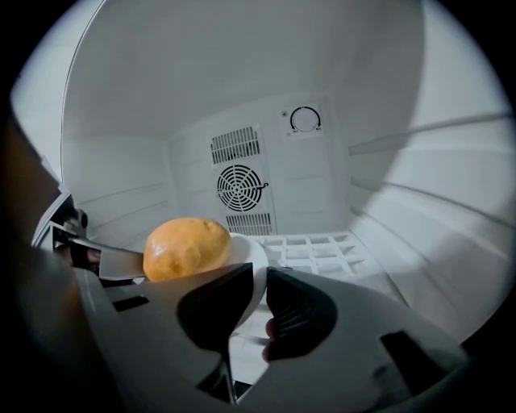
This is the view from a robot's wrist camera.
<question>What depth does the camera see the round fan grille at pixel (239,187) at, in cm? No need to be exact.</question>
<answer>19cm</answer>
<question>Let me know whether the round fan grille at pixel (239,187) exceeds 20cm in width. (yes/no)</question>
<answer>no</answer>
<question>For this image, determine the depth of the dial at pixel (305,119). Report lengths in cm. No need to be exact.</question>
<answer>15cm</answer>
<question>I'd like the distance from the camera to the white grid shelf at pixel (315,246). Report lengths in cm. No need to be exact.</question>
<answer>15cm</answer>
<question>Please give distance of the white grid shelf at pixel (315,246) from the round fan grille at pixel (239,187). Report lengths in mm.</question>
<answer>144mm</answer>
